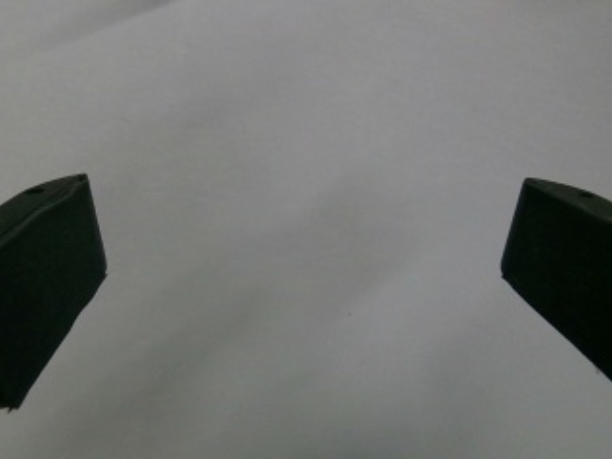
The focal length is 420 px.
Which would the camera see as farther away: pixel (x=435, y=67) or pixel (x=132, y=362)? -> pixel (x=435, y=67)
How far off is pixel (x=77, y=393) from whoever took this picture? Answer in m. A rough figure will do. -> 0.14 meters
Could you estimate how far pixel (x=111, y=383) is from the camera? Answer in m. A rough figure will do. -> 0.14 meters
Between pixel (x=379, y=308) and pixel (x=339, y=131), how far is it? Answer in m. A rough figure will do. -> 0.08 meters
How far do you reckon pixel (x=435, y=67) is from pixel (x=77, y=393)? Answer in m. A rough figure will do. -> 0.22 meters
